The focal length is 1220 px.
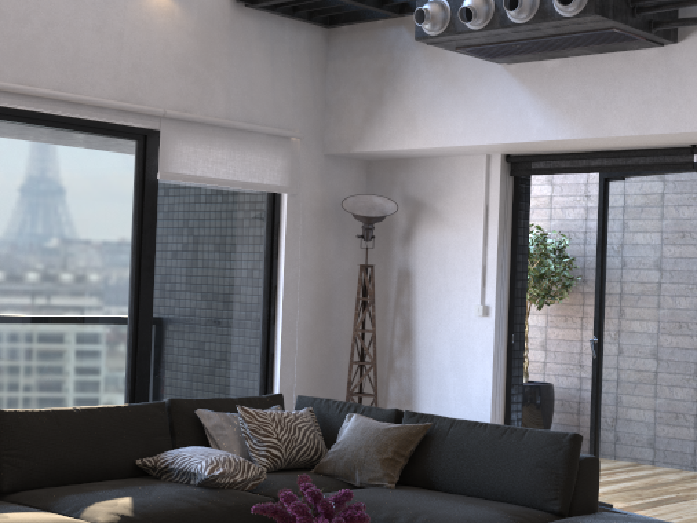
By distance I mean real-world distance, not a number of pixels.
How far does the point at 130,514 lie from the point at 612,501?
349 centimetres

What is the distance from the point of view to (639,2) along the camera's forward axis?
5360 mm

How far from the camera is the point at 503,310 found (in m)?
6.91

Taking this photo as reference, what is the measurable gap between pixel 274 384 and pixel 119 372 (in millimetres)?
1086

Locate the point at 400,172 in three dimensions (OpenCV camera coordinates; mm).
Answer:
(308, -533, 7349)

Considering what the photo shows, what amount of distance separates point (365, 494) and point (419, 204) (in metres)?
2.41

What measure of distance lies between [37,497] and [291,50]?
124 inches

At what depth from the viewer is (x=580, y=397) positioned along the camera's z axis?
33.2 ft

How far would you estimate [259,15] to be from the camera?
6.82 m

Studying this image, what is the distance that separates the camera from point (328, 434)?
6.06m

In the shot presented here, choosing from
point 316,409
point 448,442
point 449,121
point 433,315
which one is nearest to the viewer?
point 448,442

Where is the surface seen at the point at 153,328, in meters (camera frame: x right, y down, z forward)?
(-1.03, 0.35, 6.41)

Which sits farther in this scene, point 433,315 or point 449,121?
point 433,315

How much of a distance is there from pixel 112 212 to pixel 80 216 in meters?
0.20

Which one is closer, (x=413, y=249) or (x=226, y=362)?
(x=226, y=362)

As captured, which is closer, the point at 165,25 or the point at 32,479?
the point at 32,479

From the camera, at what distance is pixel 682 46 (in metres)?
5.73

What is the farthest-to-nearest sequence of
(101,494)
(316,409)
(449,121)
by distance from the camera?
(449,121) → (316,409) → (101,494)

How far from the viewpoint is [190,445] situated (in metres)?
5.81

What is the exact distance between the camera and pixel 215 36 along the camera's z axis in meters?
6.58

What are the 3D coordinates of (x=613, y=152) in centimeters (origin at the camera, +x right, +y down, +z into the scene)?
(138, -57, 643)

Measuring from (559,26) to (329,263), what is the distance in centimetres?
236

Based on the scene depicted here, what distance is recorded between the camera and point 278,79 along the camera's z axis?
6946 mm
